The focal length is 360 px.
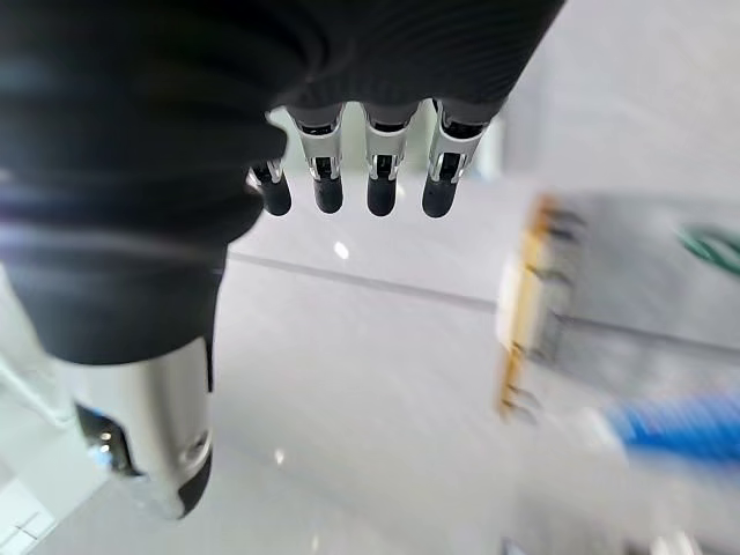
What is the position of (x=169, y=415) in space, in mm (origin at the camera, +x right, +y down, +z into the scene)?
(-41, 27, 82)

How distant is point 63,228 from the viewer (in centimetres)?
5.3

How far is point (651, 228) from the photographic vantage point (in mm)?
437

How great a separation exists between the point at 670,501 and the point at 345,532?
3.479 feet

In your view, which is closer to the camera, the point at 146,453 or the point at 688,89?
the point at 146,453

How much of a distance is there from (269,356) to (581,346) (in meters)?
0.85

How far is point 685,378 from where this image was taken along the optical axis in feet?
1.67

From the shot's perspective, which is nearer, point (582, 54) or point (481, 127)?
point (481, 127)

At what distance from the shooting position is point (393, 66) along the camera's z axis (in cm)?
6.9

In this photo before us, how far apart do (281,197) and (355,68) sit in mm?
126

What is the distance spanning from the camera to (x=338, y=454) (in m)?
1.26

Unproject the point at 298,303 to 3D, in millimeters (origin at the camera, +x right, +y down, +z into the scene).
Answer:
(-134, 21, 897)

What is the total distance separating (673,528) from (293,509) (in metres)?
1.22

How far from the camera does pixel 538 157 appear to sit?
0.46 m

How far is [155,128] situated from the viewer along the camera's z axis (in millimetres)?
51

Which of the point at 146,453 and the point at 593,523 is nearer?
the point at 146,453

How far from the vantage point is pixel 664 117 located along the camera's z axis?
1.236 ft

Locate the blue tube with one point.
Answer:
(683, 421)
